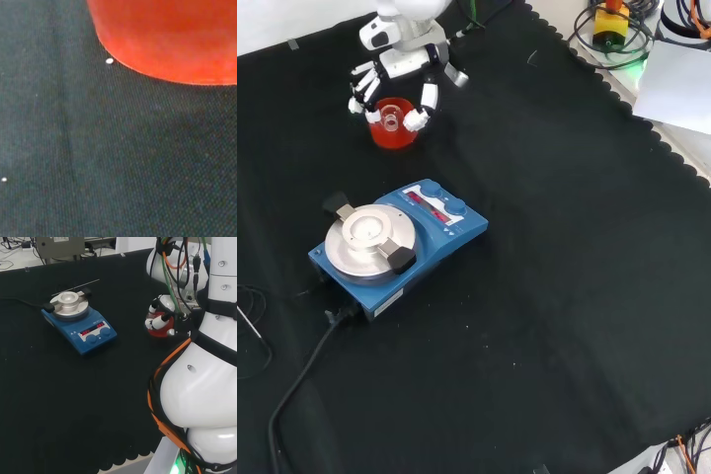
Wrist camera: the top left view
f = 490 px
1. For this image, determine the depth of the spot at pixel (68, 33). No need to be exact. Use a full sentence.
The spot at pixel (68, 33) lies at roughly 17 centimetres from the camera.
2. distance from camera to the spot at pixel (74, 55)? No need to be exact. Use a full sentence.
Relative to the camera, the spot at pixel (74, 55) sits at a depth of 16 centimetres.
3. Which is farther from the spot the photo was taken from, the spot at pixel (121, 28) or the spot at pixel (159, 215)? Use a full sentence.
Between the spot at pixel (121, 28) and the spot at pixel (159, 215), the object deeper in the scene is the spot at pixel (121, 28).
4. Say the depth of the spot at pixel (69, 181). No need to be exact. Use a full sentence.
Along the camera's viewing axis, the spot at pixel (69, 181) is 12 centimetres out.
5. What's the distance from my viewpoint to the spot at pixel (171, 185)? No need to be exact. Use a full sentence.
From the viewpoint of this photo, the spot at pixel (171, 185) is 12 centimetres away.
